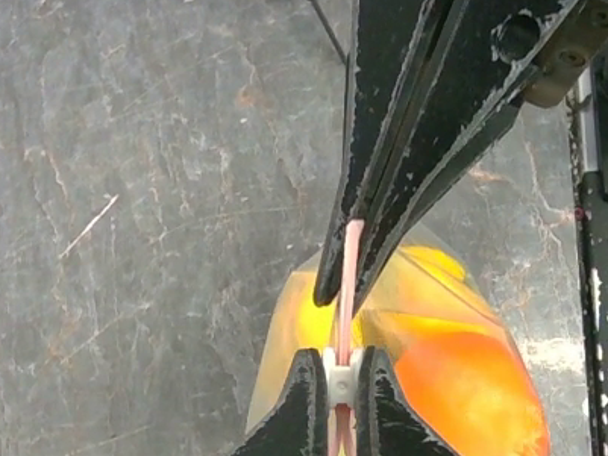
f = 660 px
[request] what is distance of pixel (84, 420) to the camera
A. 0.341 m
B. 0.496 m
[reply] B. 0.496 m
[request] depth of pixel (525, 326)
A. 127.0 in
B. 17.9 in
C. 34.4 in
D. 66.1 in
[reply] B. 17.9 in
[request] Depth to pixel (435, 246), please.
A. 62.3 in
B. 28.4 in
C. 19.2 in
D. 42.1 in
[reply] C. 19.2 in
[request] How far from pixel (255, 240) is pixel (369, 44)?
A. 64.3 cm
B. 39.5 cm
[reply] B. 39.5 cm
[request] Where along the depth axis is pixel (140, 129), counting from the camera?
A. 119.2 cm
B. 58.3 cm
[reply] B. 58.3 cm
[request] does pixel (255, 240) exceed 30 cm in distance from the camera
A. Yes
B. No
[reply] A. Yes
